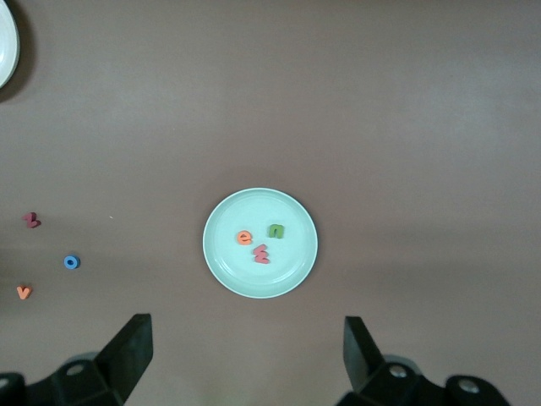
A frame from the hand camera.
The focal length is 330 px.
Q: Robot self-check: advance 17 cm in gripper direction; still short of the green plate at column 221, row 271? Return a boolean.
A: True
Q: The green plate - right of the hand or not? Return a boolean.
A: False
